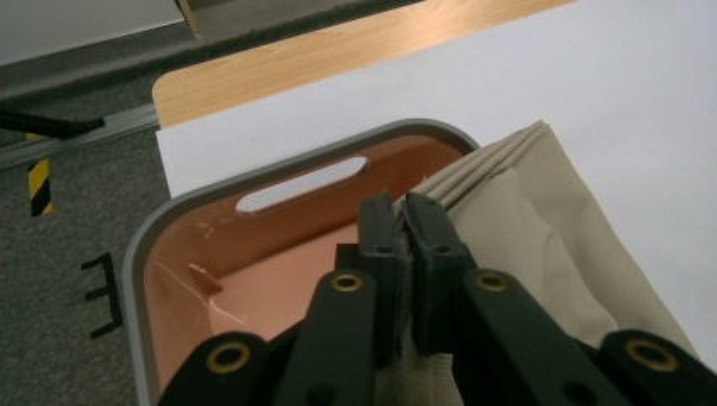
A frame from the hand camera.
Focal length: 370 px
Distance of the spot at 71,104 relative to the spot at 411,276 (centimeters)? 140.7 cm
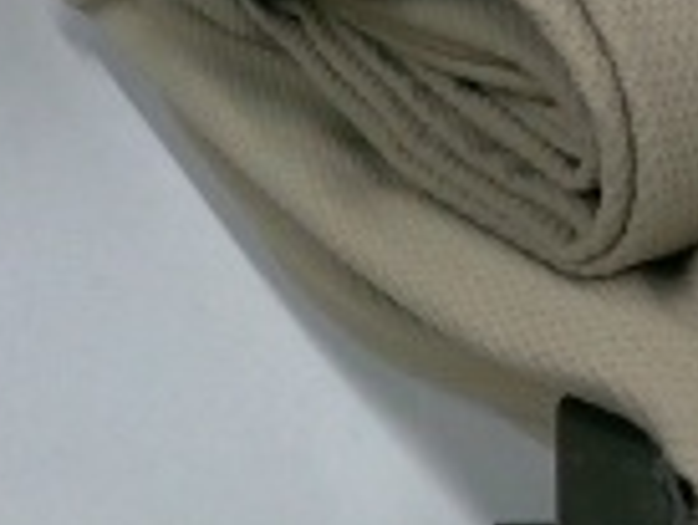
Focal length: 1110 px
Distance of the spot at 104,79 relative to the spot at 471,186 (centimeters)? 7.0 cm
